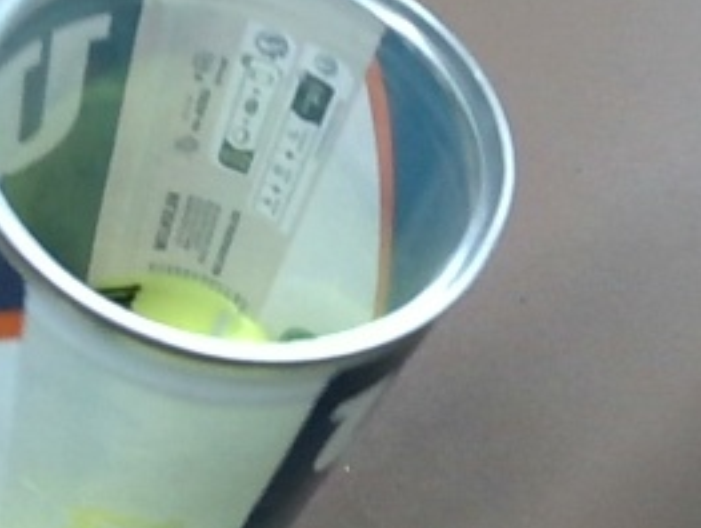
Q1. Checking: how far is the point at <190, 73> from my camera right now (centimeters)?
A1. 16.9 centimeters

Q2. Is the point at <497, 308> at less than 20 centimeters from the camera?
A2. nope

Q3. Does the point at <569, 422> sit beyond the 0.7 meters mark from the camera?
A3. nope

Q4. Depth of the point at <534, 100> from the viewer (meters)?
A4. 0.476 meters

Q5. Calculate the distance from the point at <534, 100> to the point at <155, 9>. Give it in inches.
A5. 13.4 inches

